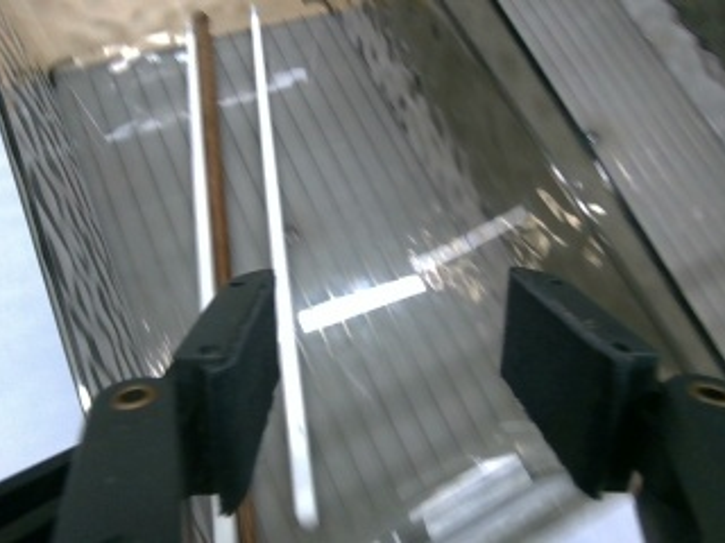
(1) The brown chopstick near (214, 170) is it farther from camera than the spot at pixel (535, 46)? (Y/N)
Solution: N
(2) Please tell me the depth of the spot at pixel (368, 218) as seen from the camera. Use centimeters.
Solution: 22.8cm
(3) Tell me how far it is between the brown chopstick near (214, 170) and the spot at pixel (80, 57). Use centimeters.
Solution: 9.1cm
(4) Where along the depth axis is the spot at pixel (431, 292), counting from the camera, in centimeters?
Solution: 22.0cm
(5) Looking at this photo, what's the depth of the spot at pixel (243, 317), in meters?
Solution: 0.083m
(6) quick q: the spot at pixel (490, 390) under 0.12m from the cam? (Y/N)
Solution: N
